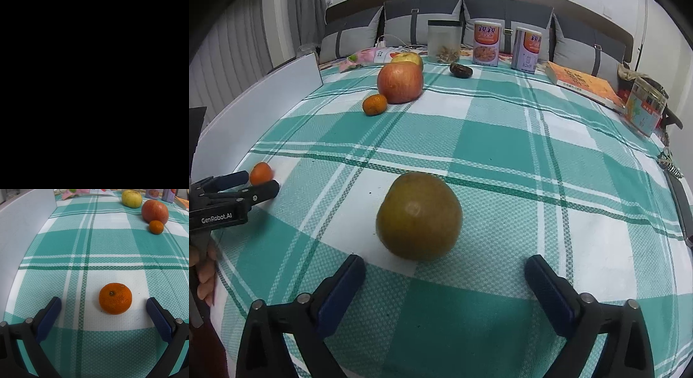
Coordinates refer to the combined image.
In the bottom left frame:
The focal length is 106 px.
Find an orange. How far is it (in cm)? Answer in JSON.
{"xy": [115, 298], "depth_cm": 9.3}
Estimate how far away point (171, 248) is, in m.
0.165
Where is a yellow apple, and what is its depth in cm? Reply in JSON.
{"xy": [131, 198], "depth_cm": 24.8}
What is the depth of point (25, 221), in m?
0.152
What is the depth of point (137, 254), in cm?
15.6
